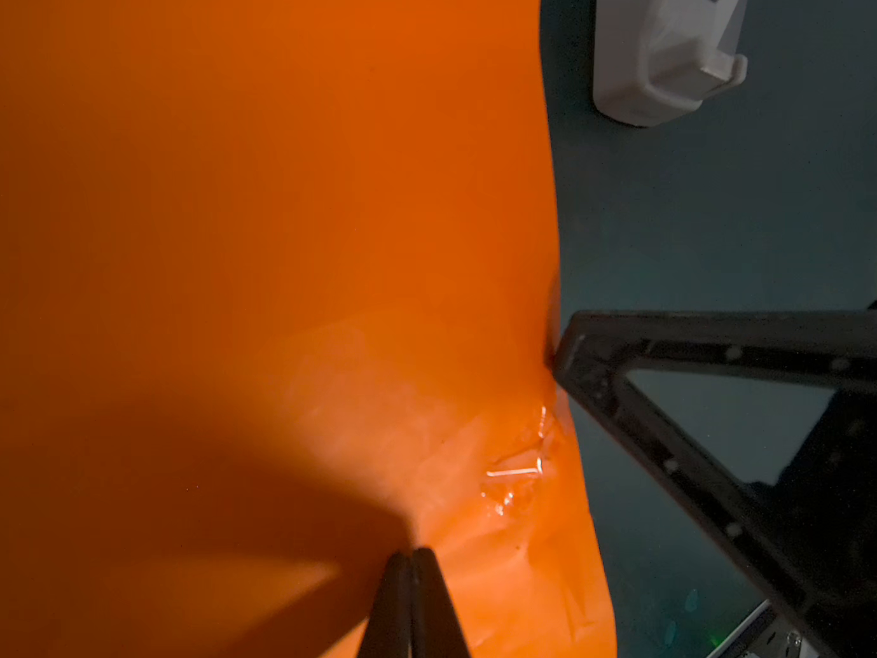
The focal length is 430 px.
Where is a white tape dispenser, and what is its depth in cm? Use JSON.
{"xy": [665, 39], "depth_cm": 17.1}
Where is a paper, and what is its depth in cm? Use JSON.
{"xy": [201, 233], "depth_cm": 6.2}
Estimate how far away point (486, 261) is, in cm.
9.0
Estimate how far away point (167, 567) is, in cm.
7.3
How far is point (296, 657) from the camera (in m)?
0.085
